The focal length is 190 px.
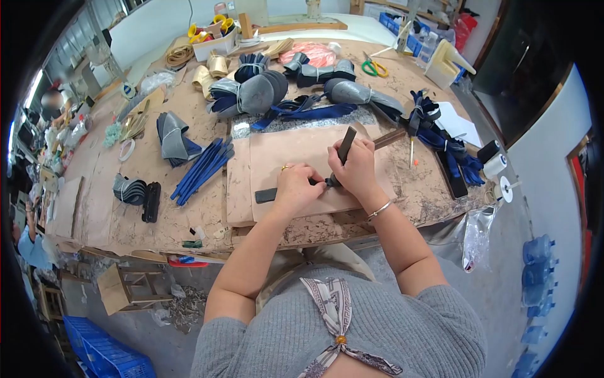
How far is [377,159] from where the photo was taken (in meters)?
0.437

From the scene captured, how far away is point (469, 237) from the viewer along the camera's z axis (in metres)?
0.447

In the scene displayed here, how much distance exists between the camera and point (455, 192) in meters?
0.425

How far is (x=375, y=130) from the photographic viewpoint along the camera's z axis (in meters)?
0.472

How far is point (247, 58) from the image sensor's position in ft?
1.683

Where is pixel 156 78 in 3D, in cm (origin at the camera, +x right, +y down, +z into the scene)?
(-60.9, -44.5, 53.2)

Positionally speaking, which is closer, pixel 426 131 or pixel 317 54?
pixel 426 131

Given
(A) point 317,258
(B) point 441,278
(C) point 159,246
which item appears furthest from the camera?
(A) point 317,258

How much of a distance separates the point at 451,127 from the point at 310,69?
19.08 inches

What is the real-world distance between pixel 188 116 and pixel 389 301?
698 mm

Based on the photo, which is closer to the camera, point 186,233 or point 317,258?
point 186,233

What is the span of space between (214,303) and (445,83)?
1001mm

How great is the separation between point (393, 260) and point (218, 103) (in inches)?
22.06

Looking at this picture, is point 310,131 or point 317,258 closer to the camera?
point 310,131

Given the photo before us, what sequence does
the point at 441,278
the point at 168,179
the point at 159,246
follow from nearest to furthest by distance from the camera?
the point at 441,278
the point at 159,246
the point at 168,179

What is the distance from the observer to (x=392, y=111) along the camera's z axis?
474 millimetres

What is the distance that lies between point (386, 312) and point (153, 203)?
21.55 inches

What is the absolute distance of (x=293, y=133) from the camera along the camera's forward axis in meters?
0.468

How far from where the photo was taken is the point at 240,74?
51.5 centimetres

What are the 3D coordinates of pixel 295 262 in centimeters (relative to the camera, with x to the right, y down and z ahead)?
(-2.4, 23.2, 56.3)

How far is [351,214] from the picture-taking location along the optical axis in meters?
0.411

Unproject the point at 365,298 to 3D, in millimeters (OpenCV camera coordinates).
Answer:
(87, 158, 231)

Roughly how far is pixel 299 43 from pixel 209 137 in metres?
0.508
